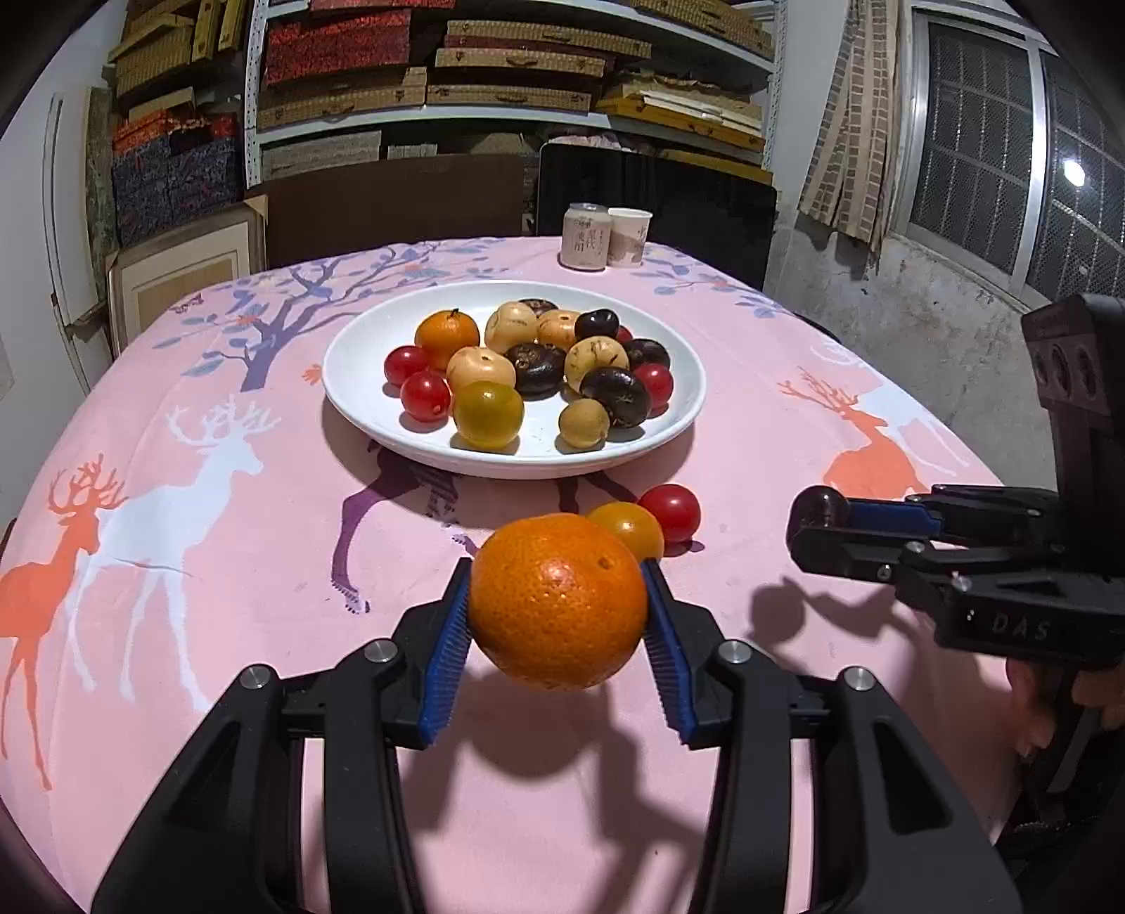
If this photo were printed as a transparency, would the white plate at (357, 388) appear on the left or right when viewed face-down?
right
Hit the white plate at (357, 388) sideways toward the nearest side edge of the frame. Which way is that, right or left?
left
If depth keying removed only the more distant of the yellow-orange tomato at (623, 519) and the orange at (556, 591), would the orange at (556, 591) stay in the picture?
yes
